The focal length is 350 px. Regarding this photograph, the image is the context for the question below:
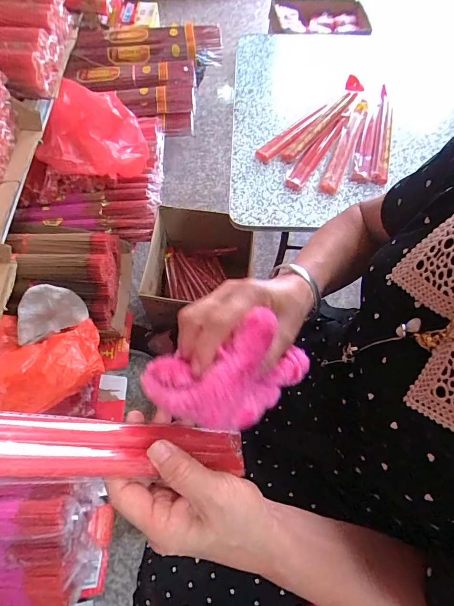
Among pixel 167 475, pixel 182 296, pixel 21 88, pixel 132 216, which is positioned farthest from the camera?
pixel 182 296

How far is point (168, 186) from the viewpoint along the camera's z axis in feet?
5.02

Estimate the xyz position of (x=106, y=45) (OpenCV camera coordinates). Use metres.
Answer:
(-0.495, -1.058, 1.442)

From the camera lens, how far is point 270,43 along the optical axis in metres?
0.95

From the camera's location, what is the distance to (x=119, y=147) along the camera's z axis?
108.0 centimetres

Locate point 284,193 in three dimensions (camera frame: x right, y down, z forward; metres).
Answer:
(0.121, -0.227, 0.732)

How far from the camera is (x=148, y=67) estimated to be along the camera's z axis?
1.41m

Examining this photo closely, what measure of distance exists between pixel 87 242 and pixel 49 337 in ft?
0.95

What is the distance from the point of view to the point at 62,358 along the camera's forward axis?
2.672ft

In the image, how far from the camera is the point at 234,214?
71.2cm

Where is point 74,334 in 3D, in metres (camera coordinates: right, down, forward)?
(-0.372, 0.077, 0.855)

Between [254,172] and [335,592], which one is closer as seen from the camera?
[335,592]

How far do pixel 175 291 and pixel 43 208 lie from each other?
1.611 ft

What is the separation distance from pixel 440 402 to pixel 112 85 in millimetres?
1589

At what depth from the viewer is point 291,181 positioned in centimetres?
73.1

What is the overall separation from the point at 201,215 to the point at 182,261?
0.19 metres

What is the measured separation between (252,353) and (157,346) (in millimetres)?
972

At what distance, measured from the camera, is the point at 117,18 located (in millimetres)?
1549

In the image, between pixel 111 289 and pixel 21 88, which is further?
pixel 111 289

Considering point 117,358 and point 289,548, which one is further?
point 117,358

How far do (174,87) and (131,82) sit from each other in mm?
172

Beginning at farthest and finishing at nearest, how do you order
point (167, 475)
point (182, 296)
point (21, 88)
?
point (182, 296)
point (21, 88)
point (167, 475)

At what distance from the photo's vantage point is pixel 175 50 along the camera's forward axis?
4.706 feet
